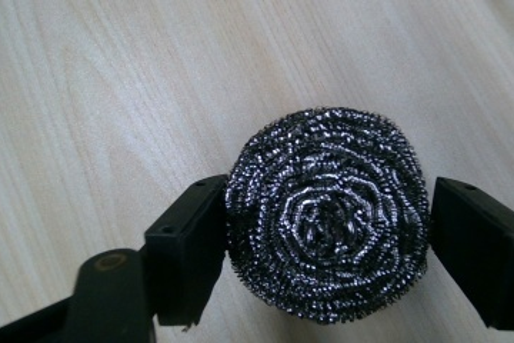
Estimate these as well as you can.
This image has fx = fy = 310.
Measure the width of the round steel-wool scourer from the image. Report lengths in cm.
5.0
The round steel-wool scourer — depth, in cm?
8.4
